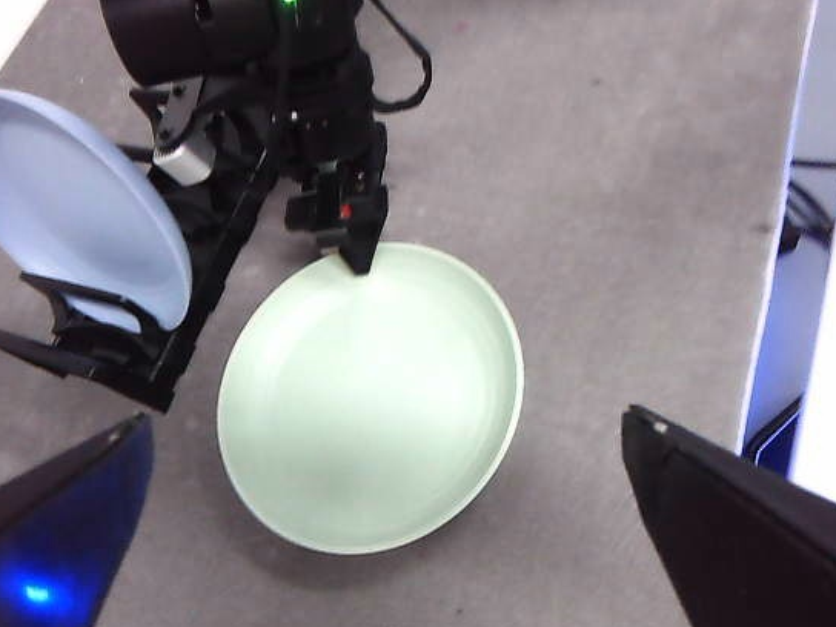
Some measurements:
- width of the green plate in scene (centimetres): 20.2
- the green plate camera distance (centimetres): 45.1
